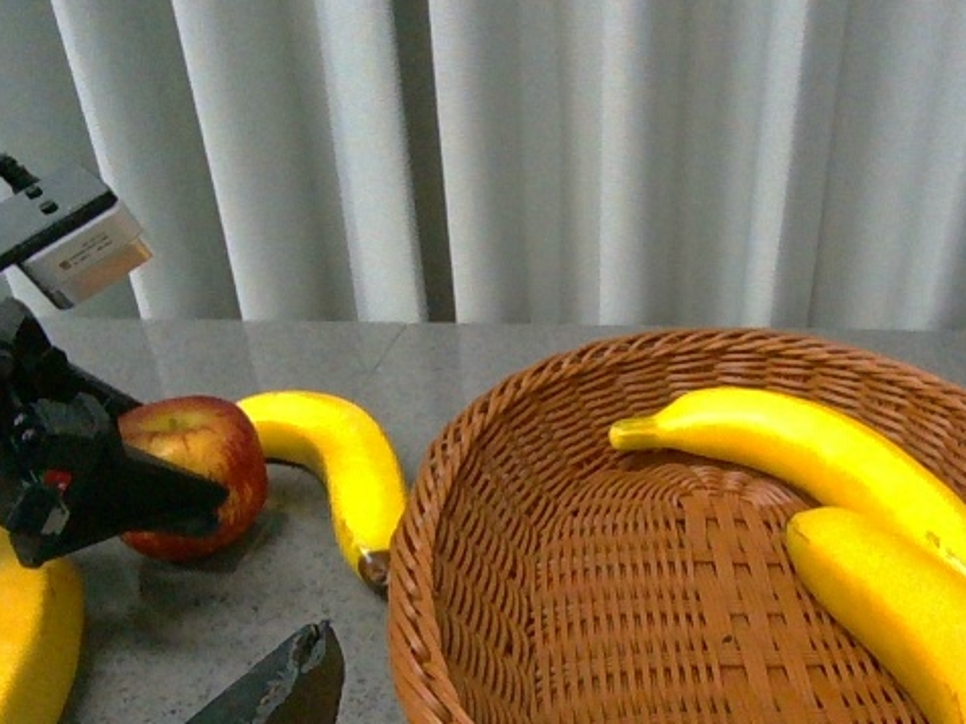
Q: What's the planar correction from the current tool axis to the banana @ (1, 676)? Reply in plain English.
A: 19.7 cm to the left and 12.3 cm down, then it's aligned.
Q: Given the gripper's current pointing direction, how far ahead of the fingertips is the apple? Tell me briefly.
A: 22.9 cm in the pointing direction.
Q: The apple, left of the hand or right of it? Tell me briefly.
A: Going by the photo, left.
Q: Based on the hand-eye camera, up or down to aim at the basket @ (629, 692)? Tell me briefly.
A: In the picture, down.
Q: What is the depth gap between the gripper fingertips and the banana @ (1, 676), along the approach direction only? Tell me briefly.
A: About 11.4 cm along the axis.
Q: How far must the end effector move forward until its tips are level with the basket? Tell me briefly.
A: 12.8 cm along the approach axis.
